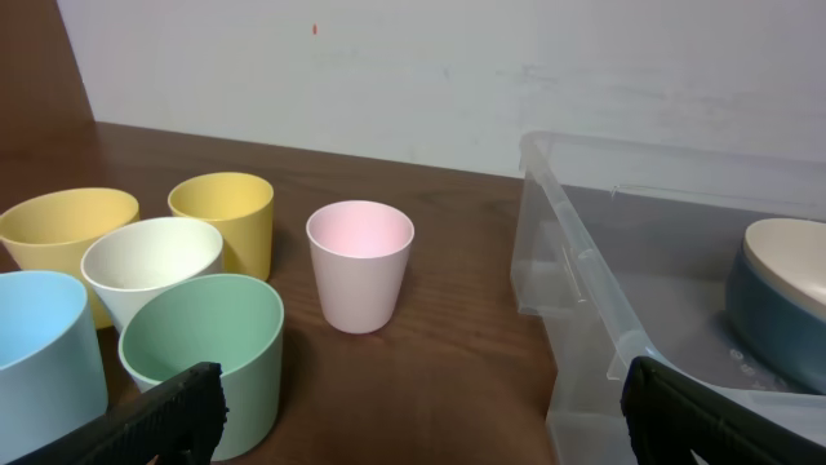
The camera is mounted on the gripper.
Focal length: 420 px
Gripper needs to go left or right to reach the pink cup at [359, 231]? left
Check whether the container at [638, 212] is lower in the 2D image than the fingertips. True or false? false
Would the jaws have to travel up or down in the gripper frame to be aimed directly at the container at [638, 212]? down
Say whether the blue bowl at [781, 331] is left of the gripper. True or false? false
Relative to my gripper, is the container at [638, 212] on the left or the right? right
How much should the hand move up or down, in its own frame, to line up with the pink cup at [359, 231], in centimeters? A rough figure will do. 8 centimeters down
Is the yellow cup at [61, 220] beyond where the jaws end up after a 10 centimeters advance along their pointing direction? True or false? true
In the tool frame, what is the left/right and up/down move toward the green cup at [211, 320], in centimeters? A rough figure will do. 12 centimeters to the left; 9 centimeters down
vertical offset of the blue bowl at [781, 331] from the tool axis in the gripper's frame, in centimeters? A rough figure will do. 13 centimeters down
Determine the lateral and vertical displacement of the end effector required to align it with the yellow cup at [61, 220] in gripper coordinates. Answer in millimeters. 262 millimeters to the left; 54 millimeters down
